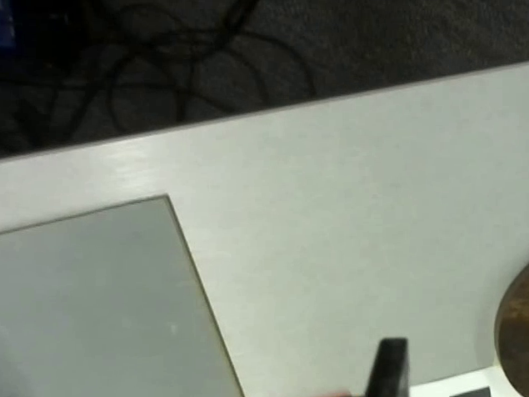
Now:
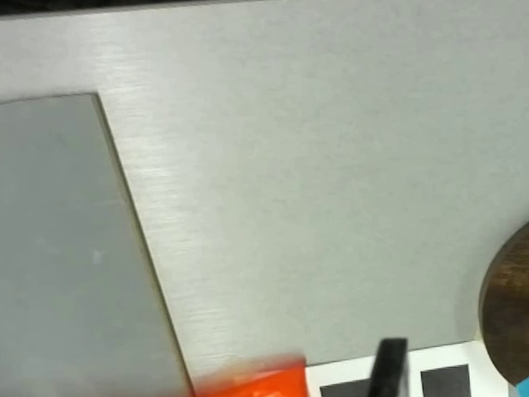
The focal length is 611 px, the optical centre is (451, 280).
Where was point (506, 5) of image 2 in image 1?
[497, 91]
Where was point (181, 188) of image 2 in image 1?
[239, 264]
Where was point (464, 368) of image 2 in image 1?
[486, 390]
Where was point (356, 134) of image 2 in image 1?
[382, 206]
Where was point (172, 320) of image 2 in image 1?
[236, 374]
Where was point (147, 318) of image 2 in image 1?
[216, 374]
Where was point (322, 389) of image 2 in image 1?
out of view
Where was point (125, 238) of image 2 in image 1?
[195, 310]
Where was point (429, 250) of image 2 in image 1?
[449, 294]
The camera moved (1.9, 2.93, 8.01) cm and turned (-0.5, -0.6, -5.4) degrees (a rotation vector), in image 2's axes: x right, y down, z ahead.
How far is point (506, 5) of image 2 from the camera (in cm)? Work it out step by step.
Same point in image 1: (497, 91)
Lens distortion: small
Corrected for the turn = (497, 91) rotated by (0.5, 0.6, 5.4) degrees = (521, 90)
Shift in y = 90 - 5 = 85 px
Pixels from centre = 90 - 280 = -190 px
Depth = (focal length · move down - pixels from centre · move ahead) / shift = (611 · 2.93 - (-190) · 8.01) / 85 = (1790.23 - (-1521.9)) / 85 = 3312.13 / 85 = 39.0 cm
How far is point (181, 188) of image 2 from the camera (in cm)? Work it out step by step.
Same point in image 1: (239, 264)
Lens distortion: small
Corrected for the turn = (239, 264) rotated by (0.5, 0.6, 5.4) degrees = (249, 239)
Shift in x = 249 - 181 = 68 px
Pixels from centre = 249 - 451 = -202 px
Depth = (focal length · move right - pixels from centre · move ahead) / shift = (611 · 1.9 - (-202) · 8.01) / 68 = (1160.9 - (-1618.02)) / 68 = 2778.92 / 68 = 40.9 cm
